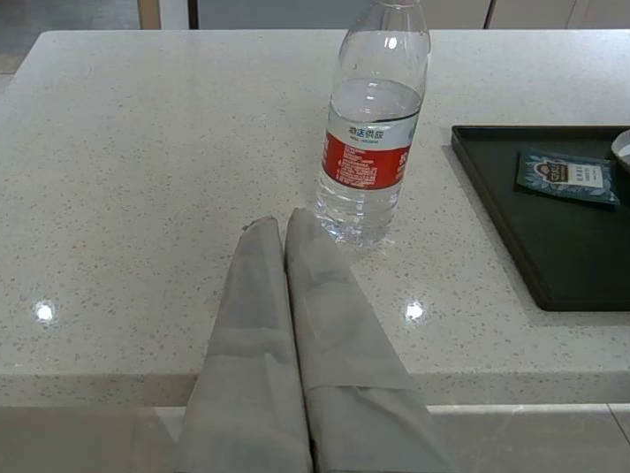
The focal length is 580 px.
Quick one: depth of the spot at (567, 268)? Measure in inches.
18.9 inches.

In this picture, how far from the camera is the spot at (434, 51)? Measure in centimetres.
77.9 centimetres.

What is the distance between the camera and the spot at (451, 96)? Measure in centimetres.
68.8 centimetres.

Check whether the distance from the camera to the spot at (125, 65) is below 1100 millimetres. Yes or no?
Yes.

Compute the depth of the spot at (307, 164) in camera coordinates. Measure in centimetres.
56.3 centimetres.

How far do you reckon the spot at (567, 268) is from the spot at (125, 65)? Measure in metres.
0.533 metres.

